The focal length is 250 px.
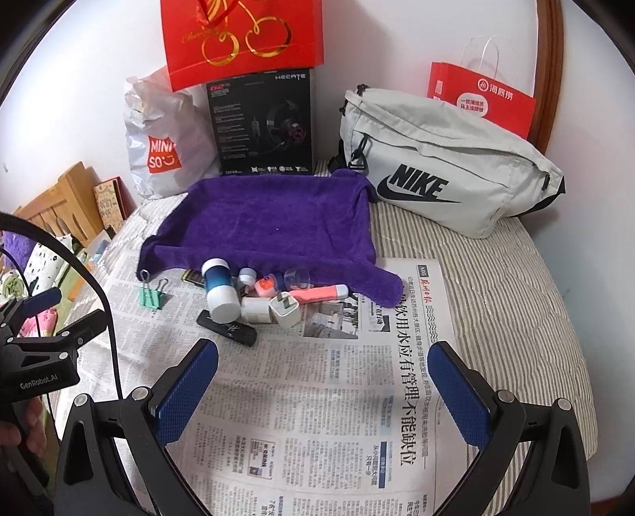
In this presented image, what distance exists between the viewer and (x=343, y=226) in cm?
38.0

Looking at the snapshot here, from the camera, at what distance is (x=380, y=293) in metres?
0.278

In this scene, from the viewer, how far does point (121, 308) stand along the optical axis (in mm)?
283

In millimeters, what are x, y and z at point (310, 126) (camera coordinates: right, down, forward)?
(-15, -258, 432)

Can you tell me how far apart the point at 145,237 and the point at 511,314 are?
0.640 meters

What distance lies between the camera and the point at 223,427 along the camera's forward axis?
0.184 meters

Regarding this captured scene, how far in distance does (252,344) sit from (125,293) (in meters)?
0.246

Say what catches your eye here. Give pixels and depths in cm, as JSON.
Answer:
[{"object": "pink tube", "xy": [320, 294], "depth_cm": 28.8}, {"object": "newspaper", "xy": [326, 403], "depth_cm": 19.8}, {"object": "red paper bag", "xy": [482, 99], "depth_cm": 32.4}, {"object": "mint binder clip", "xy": [151, 296], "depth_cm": 28.5}, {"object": "purple towel", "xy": [274, 222], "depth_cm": 39.4}, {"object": "white charger plug", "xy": [284, 311], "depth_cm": 25.4}]

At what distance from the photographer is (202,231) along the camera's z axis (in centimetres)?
39.0

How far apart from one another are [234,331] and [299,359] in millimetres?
79

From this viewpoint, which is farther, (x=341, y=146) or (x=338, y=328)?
(x=341, y=146)

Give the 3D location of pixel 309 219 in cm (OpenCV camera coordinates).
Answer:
(-1.3, -6.3, 39.7)

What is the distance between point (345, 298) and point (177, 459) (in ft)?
0.892

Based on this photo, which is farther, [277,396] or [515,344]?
[515,344]

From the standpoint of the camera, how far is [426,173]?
0.339 m

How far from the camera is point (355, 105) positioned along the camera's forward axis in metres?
0.347

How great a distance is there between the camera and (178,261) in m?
0.326
